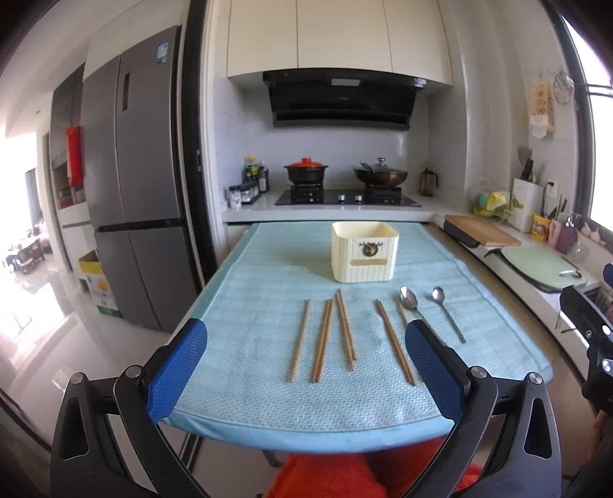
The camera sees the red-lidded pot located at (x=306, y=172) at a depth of 122cm.
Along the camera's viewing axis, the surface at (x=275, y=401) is 30cm out.
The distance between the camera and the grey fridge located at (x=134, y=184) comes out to 97cm.
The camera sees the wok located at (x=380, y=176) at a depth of 114cm.
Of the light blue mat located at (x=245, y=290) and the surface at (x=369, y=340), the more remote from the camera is the light blue mat located at (x=245, y=290).
